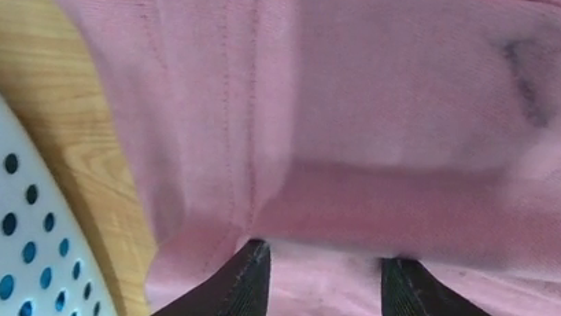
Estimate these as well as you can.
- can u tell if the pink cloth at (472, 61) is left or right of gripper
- right
